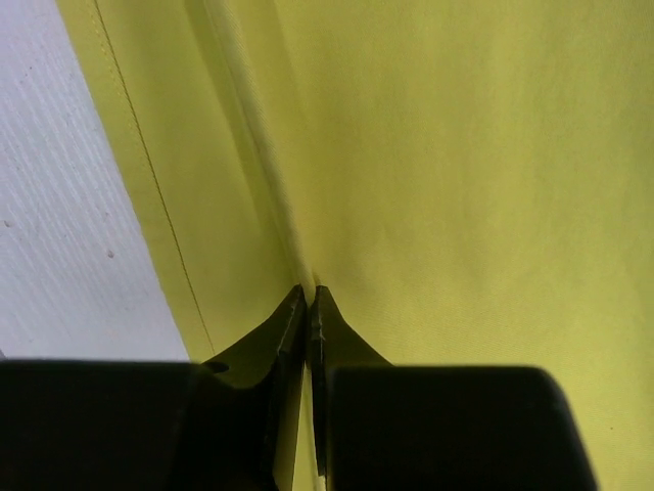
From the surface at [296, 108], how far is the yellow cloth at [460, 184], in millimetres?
61 mm
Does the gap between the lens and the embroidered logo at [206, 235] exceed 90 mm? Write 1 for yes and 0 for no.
Not visible
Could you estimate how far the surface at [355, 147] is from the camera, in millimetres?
133 mm
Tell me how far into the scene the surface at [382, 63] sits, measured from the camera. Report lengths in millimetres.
121 mm
